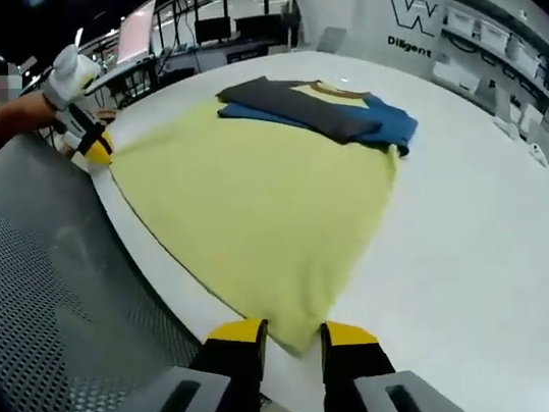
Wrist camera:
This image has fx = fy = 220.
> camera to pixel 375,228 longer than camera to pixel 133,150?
nope
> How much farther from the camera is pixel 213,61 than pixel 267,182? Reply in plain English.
The additional distance from the camera to pixel 213,61, beyond pixel 267,182, is 1693mm.
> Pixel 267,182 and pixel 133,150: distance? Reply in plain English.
The Euclidean distance from pixel 267,182 to pixel 133,150 measures 238mm.
